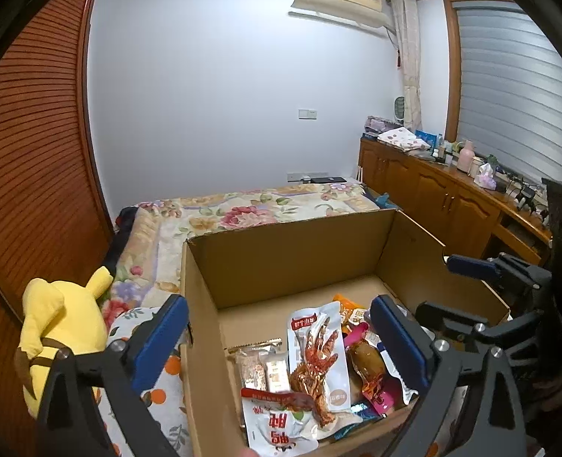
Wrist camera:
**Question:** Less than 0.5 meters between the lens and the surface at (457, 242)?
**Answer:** no

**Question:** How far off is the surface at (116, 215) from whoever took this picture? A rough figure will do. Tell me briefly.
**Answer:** Maybe 1.8 meters.

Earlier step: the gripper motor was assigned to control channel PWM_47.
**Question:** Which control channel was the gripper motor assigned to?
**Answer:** PWM_47

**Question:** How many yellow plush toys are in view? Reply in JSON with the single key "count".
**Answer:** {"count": 1}

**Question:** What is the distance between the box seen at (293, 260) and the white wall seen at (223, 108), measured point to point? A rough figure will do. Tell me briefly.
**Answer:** 1.7 meters

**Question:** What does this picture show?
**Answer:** An open cardboard box holding several packaged items sits between black and blue gripper parts in a bedroom with a floral-covered bed, a yellow plush toy and a wooden cabinet.

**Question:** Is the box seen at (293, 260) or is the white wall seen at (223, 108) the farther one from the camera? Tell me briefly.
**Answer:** the white wall

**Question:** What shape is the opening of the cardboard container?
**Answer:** Rectangular

